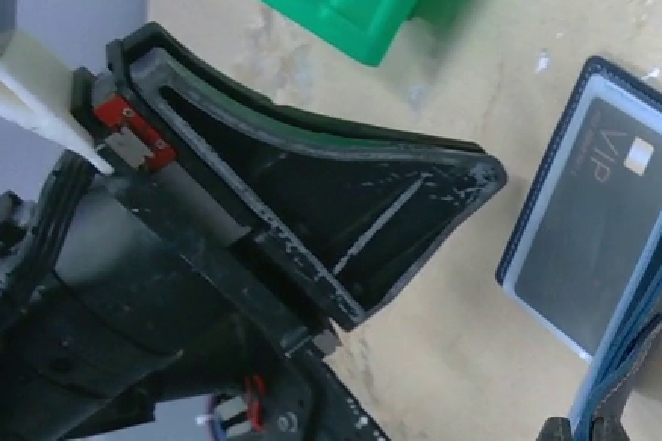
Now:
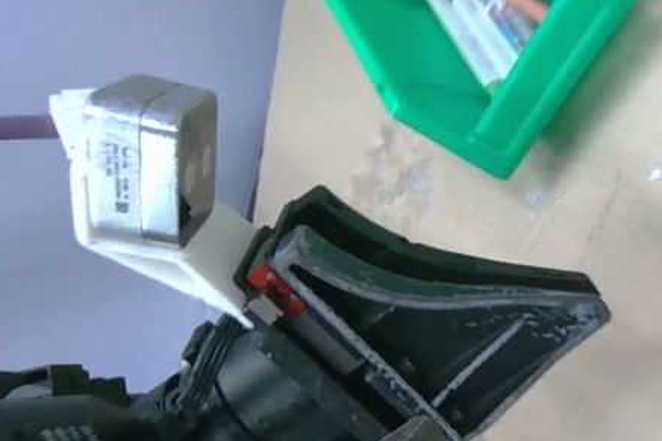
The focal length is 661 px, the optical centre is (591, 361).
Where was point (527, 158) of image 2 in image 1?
[400, 41]
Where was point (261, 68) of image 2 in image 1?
out of view
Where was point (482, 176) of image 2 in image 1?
[356, 65]
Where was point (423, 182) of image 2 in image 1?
[304, 73]
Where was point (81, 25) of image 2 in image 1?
out of view
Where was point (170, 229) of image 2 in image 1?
moved
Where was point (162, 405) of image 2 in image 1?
moved
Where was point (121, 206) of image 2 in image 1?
moved
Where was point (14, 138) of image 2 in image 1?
out of view
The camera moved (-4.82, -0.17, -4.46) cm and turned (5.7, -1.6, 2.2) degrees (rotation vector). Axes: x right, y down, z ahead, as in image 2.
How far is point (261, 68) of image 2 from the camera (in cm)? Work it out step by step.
In image 1: out of view, so can't triangulate
Depth by eye: about 60.5 cm
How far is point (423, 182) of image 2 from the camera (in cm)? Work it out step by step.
In image 1: (304, 73)
Lens distortion: small
Corrected for the turn = (304, 73) rotated by (-5.7, 1.6, -2.2) degrees = (326, 161)
Shift in x = 326 - 423 = -97 px
Pixels from centre = 326 - 591 = -265 px
Depth = (focal length * move right - pixels from centre * move ahead) / shift = (661 * (-4.82) - (-265) * (-4.46)) / (-97) = (-3186.02 - 1181.9) / (-97) = -4367.92 / (-97) = 45.0 cm
